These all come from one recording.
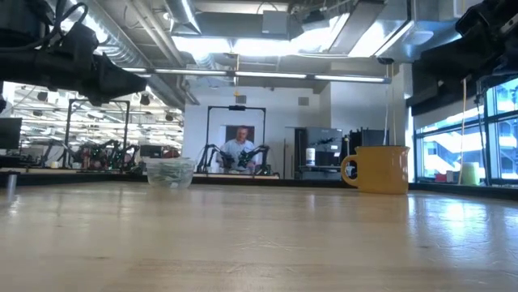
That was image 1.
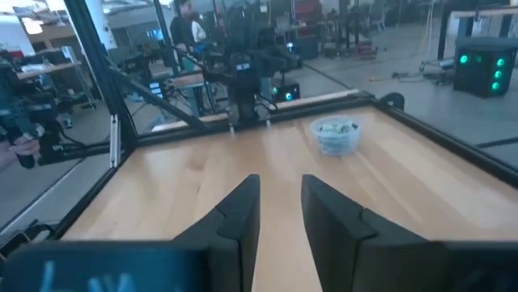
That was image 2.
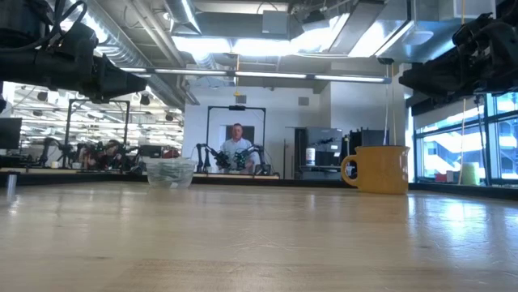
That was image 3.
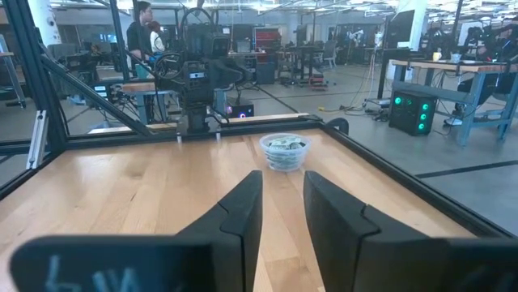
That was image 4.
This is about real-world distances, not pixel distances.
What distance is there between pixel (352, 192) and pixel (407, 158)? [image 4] My estimate is 9.1 feet.
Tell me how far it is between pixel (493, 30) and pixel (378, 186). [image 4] Roughly 12.5 feet.
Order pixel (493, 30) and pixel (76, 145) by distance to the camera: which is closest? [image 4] Closer: pixel (76, 145)
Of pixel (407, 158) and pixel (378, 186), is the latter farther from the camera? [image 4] No
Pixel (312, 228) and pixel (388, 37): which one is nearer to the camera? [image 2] That would be pixel (312, 228).
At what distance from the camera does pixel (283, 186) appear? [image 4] About 1.6 feet.
